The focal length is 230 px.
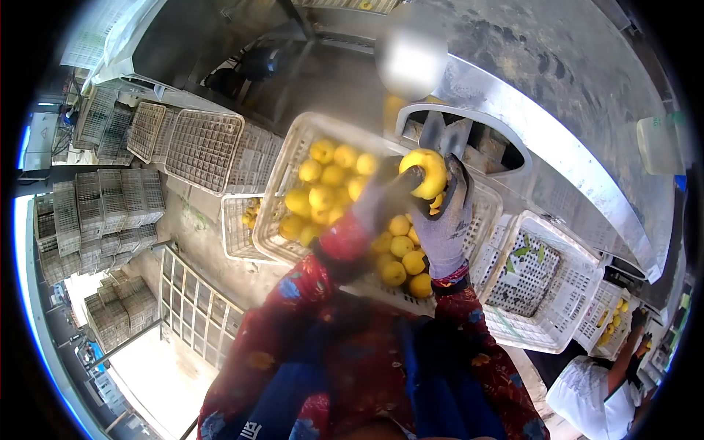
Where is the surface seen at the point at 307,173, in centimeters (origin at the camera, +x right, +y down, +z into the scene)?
(-13.5, -12.6, 57.4)

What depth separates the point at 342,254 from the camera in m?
0.32

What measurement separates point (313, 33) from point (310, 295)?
49.51 inches

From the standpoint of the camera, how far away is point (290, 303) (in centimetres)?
31.1

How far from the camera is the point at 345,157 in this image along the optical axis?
0.59 meters

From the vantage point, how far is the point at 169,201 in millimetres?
1777

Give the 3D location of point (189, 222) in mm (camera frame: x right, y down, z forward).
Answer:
(-1668, 15, 1769)

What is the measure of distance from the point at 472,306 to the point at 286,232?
511 mm

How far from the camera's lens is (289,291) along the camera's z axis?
316 mm

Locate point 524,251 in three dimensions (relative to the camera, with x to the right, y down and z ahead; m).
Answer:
(0.662, 0.121, 0.718)

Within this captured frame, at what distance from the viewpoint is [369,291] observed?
52.8 centimetres

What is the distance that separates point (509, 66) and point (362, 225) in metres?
0.27

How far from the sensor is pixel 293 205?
0.60m

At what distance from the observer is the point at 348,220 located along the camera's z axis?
30.2 cm

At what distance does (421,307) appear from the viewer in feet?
1.79

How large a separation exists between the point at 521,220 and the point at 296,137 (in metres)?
0.59
